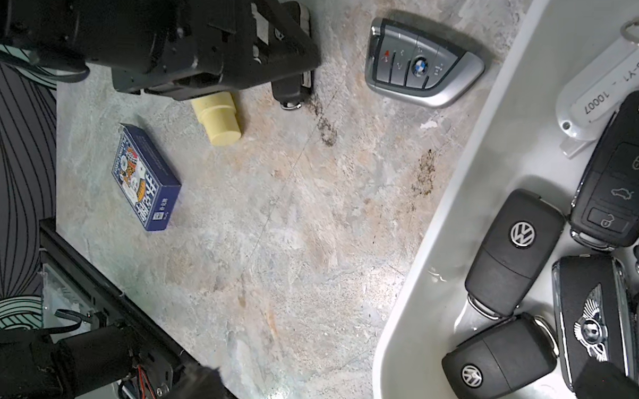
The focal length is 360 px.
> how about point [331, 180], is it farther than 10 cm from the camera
yes
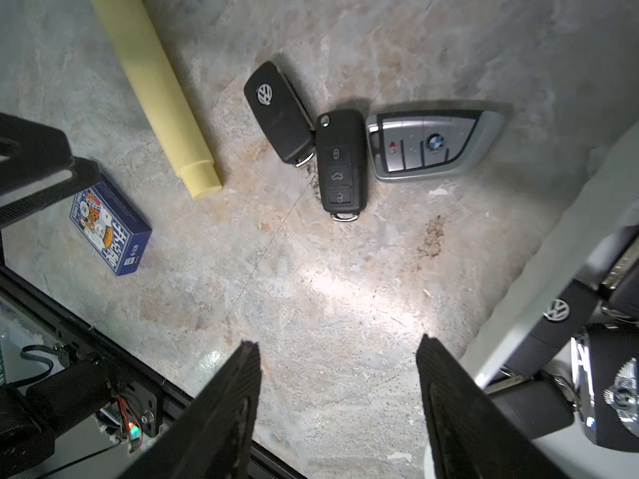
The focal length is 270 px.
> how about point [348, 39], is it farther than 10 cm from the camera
yes
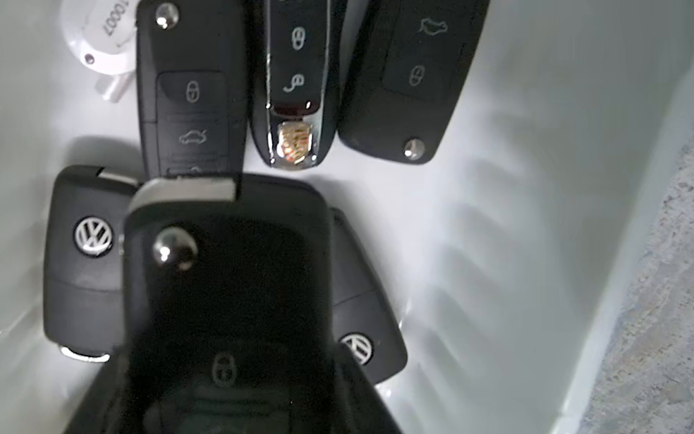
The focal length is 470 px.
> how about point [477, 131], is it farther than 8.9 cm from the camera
yes
